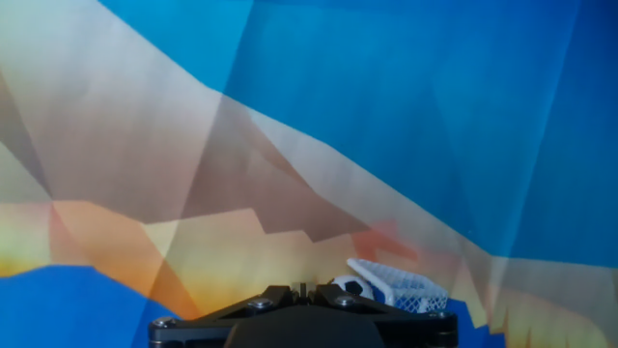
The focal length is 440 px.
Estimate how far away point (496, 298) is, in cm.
31.2
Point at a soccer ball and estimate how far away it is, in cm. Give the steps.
Pixel: (357, 286)
Edge pixels: (335, 277), (371, 291)
Apparent size = √((371 - 335)² + (291 - 277)²) = 39 px
Real size ≈ 2.4 cm
Distance = focal length × real size / apparent size = 440 × 2.4 / 39 = 27.1 cm
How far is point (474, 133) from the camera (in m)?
0.295
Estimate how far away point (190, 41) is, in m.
0.234
